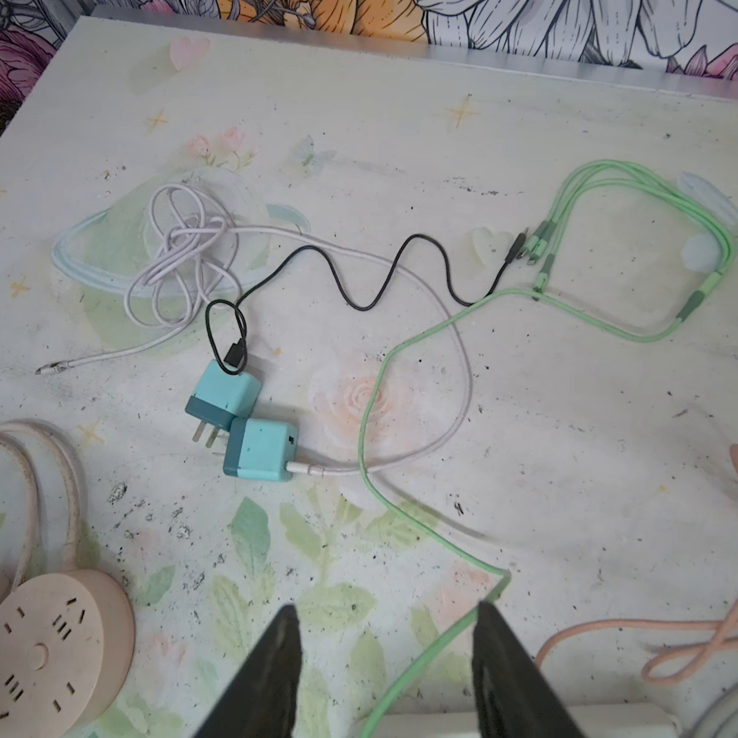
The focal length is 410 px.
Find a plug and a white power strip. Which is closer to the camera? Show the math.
Plug: pixel (259, 452), depth ≈ 29.8 cm
White power strip: pixel (641, 713), depth ≈ 23.1 cm
Depths: 23.1 < 29.8
Closer: white power strip
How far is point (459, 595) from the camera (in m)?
0.276
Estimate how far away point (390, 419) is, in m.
0.316
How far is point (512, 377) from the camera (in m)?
0.309
